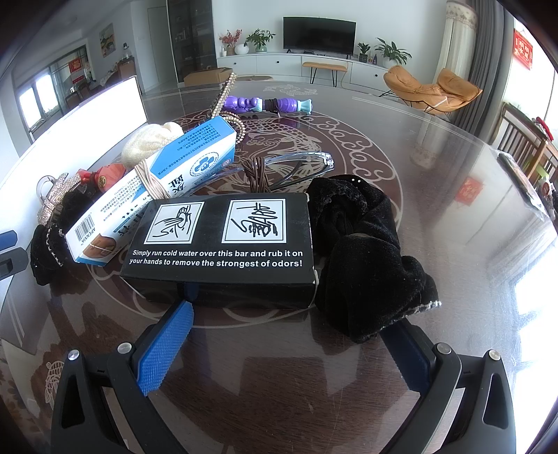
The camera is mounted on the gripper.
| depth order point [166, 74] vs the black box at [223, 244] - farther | Point [166, 74]. |
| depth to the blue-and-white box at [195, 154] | 116 mm. |
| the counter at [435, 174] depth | 190 mm. |
